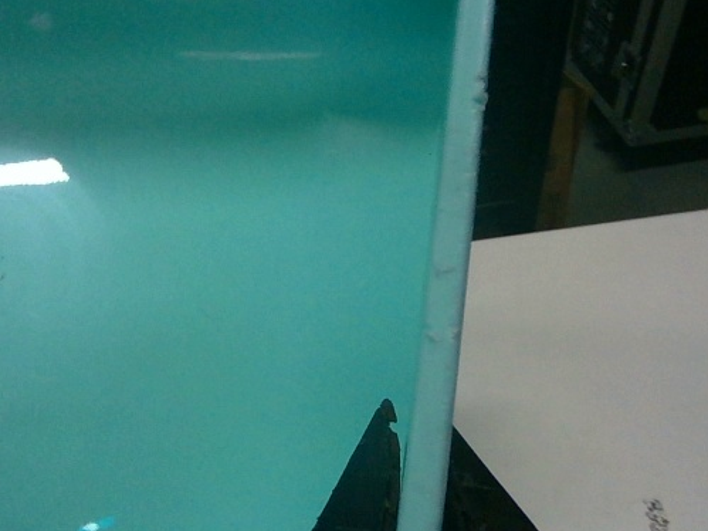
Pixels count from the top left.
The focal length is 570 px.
Input: At what distance from the camera does the spot at (261, 354) appear? In centimetres, please.
Output: around 15.8 cm
Input: I need to know which of the spot at (57, 412) and the spot at (30, 132) is farther from the camera.
Output: the spot at (30, 132)
Input: farther from camera: the spot at (71, 286) than the spot at (395, 530)?
Output: yes
Input: Distance of the spot at (57, 412) relative to the spot at (30, 132)? In centimetres, please.
Output: around 9.3 cm
Input: What's the 3D distance the spot at (395, 530) to the spot at (71, 286)? In centimetres, please.
Output: around 14.0 cm
Input: Give me the depth of the spot at (441, 428). In centimetres, please.
Output: around 7.2 cm
